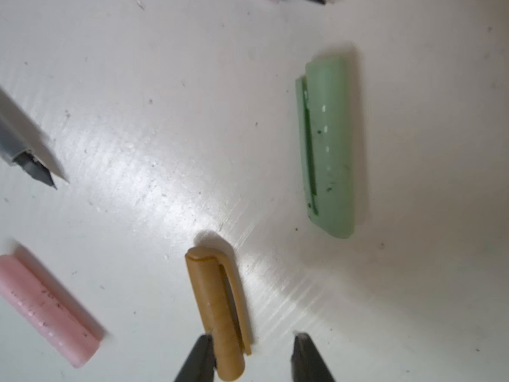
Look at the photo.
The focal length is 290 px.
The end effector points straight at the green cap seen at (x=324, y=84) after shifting 2.4 cm to the right and 7.4 cm up.
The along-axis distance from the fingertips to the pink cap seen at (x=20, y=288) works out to 3.2 cm.
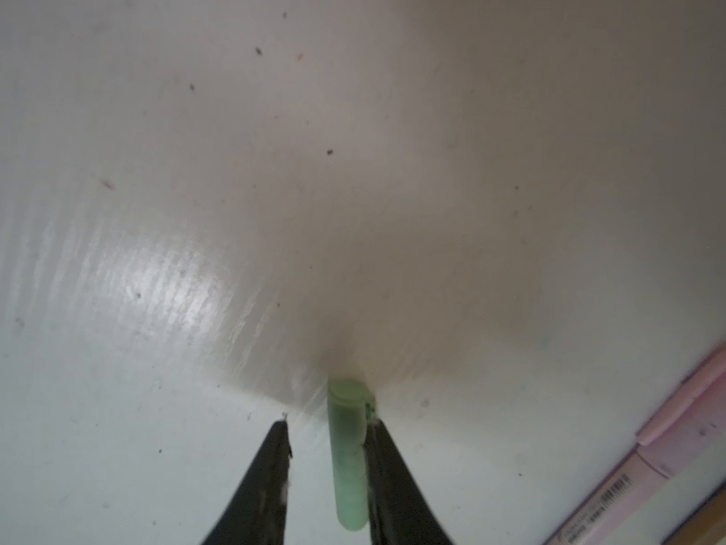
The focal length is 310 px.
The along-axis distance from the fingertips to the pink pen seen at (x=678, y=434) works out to 2.3 cm.
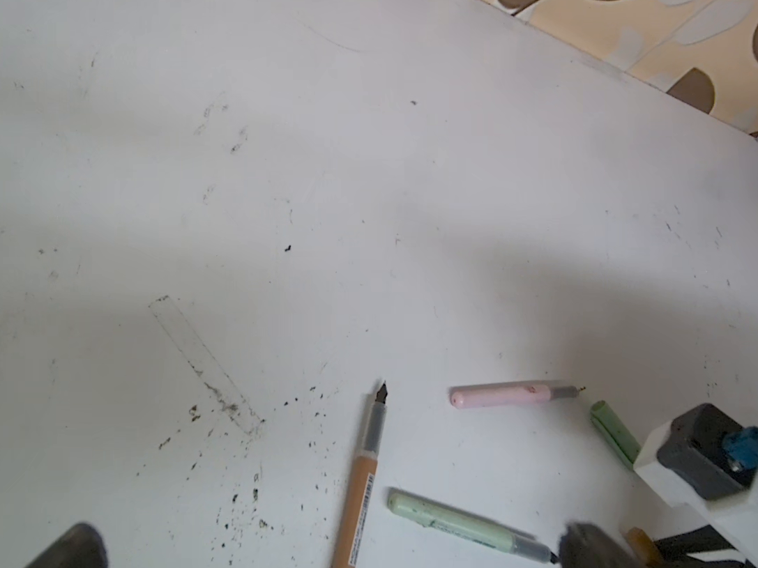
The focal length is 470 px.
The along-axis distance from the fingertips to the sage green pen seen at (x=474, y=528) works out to 12.1 cm.
